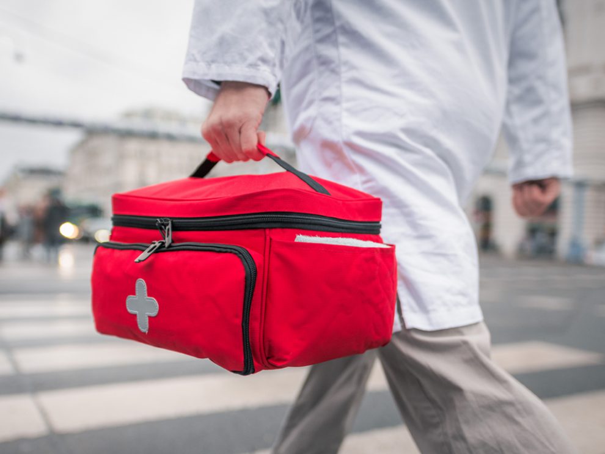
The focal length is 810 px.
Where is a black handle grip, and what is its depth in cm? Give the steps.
Location: (267, 153)
Endpoints: (202, 162), (327, 190)
Apparent size = √((327 − 202)² + (190 − 162)²) = 128 px
Physical size ≈ 15.1 cm
Depth = focal length × physical size / apparent size = 810 × 15.1 / 128 = 95.6 cm
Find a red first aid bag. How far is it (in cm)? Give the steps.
Location: (248, 270)
Endpoints: (94, 263), (395, 275)
Apparent size = √((395 − 94)² + (275 − 263)²) = 301 px
Physical size ≈ 33.7 cm
Depth = focal length × physical size / apparent size = 810 × 33.7 / 301 = 90.7 cm
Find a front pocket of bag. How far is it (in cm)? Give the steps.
Location: (178, 299)
Endpoints: (91, 278), (248, 316)
Apparent size = √((248 − 91)² + (316 − 278)²) = 162 px
Physical size ≈ 18.4 cm
Depth = focal length × physical size / apparent size = 810 × 18.4 / 162 = 92.0 cm
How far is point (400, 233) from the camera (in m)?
0.964
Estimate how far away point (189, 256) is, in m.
0.927
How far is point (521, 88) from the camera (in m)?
1.143
